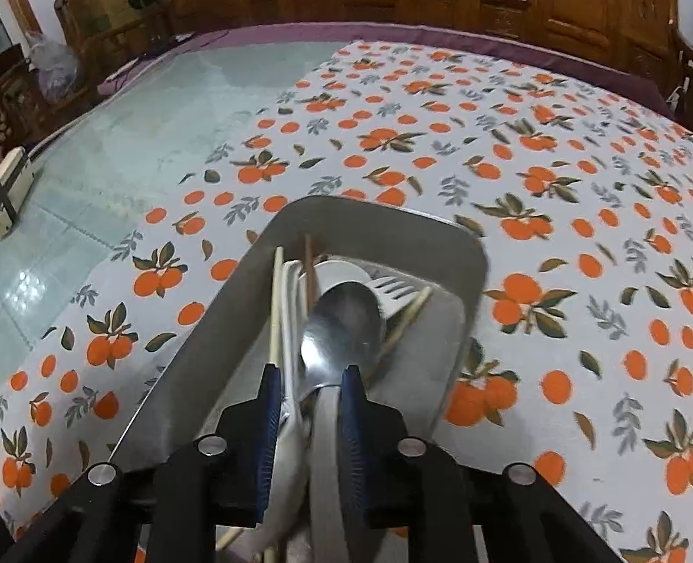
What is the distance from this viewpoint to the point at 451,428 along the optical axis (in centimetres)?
17.8

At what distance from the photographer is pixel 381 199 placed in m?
0.286

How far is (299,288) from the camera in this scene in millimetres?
200

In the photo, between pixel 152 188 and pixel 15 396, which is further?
pixel 152 188

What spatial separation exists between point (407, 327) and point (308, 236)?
8.2 centimetres

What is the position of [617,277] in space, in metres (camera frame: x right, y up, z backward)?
(0.206, 0.004, -0.218)

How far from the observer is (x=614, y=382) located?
0.175 metres

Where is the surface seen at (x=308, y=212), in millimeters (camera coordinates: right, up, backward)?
(-23, 42, -219)

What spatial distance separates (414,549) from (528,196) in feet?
0.951

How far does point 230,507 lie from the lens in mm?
61

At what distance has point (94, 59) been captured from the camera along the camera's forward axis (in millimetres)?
1135

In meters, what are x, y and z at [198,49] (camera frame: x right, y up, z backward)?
(-0.555, 0.920, -1.126)

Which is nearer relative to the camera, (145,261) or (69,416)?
(69,416)

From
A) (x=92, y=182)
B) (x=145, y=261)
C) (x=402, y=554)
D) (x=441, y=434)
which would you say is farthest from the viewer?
(x=92, y=182)

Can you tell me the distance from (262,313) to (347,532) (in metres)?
0.140

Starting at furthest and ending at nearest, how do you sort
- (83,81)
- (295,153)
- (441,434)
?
(83,81)
(295,153)
(441,434)

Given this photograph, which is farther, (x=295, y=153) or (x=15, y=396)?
(x=295, y=153)

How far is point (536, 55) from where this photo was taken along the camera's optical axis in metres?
0.762

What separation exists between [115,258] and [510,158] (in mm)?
381

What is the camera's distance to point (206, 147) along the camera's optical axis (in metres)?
0.386

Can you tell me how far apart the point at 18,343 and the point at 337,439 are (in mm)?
334

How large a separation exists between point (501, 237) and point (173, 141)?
409 millimetres

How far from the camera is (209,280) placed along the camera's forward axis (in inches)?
10.07
